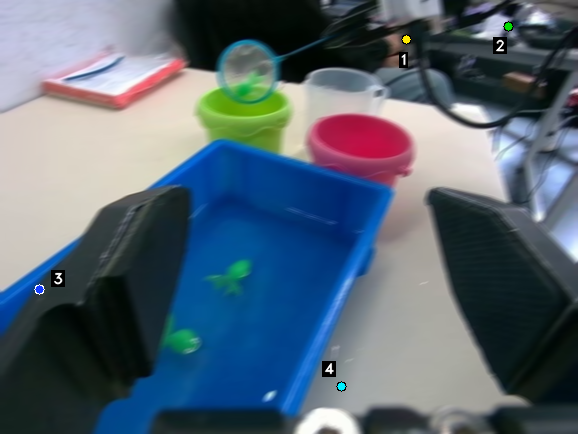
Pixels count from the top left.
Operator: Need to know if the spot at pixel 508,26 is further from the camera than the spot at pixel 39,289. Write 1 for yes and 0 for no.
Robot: 1
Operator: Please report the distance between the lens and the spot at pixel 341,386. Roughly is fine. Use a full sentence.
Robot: The spot at pixel 341,386 lies at roughly 24 cm from the camera.
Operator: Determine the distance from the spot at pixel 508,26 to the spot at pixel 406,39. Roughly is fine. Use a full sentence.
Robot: In the real scene, the spot at pixel 508,26 and the spot at pixel 406,39 are separated by 95 cm, point to point.
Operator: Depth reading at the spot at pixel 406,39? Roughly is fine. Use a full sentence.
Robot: The spot at pixel 406,39 appears at a camera distance of 32 cm.
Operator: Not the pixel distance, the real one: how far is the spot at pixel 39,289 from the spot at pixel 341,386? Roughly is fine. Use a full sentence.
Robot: From the spot at pixel 39,289 to the spot at pixel 341,386 it is 23 cm.
